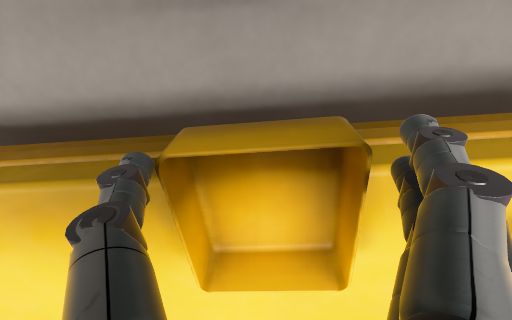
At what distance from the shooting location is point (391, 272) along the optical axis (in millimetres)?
233

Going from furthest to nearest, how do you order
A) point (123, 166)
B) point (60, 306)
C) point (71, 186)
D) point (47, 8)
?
point (47, 8) > point (60, 306) > point (71, 186) > point (123, 166)

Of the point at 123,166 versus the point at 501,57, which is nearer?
the point at 123,166

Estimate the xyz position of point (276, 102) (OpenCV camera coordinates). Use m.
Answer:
(0.080, -0.223, 0.897)

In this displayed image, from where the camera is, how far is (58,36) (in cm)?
82.0

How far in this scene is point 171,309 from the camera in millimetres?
287

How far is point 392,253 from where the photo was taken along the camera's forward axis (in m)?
0.220

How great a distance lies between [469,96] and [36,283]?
4.115 feet

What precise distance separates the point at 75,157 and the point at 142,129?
81.4 centimetres

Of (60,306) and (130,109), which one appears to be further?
(130,109)

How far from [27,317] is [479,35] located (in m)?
1.292

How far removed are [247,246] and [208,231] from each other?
40 millimetres

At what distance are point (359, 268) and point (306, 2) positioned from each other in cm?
79.4

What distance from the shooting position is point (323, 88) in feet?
2.831

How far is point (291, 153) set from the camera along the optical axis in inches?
6.67

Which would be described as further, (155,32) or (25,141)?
(25,141)

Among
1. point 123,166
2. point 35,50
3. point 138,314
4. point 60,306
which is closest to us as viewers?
point 138,314

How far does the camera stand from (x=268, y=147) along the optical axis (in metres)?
0.122

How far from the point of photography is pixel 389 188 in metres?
0.184

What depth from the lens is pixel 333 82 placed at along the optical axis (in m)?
0.851

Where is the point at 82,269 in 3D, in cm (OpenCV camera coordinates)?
(-4.6, 2.9, 6.1)

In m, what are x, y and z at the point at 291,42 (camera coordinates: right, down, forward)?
(0.122, -0.403, 0.794)

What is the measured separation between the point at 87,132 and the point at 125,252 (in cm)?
117.0
